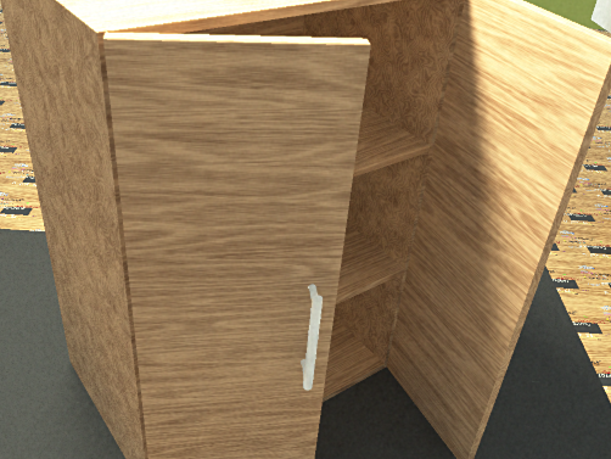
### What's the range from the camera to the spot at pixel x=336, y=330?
Approximately 119.1 cm

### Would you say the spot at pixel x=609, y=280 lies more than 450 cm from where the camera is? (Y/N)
N

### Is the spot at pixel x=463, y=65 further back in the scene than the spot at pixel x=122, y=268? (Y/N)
Y

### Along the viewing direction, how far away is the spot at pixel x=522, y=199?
Approximately 75.0 cm

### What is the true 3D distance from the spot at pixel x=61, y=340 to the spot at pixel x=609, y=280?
Approximately 216.8 cm

